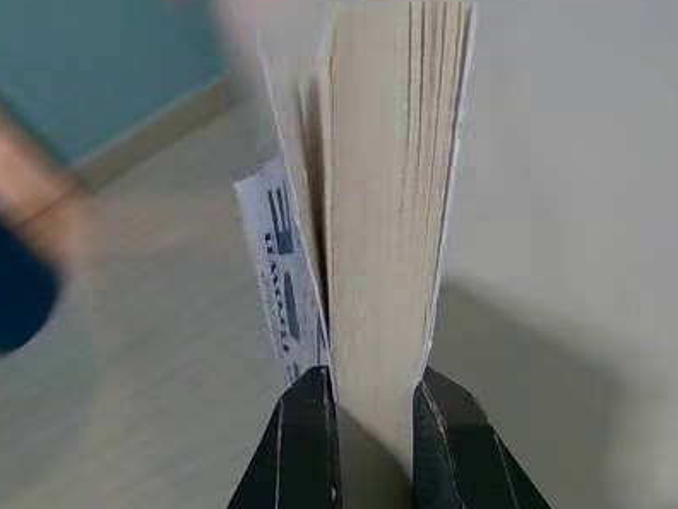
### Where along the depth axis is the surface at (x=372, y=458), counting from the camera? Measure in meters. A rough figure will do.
0.09 m or so.

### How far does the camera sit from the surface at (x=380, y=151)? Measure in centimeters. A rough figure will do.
Looks like 10 cm.

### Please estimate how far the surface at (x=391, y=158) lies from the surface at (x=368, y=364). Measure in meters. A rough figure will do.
They're about 0.03 m apart.

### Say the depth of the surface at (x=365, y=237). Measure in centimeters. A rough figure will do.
About 10 cm.

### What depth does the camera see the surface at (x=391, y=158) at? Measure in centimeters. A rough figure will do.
Roughly 10 cm from the viewpoint.

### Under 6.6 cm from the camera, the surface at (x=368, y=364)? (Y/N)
N

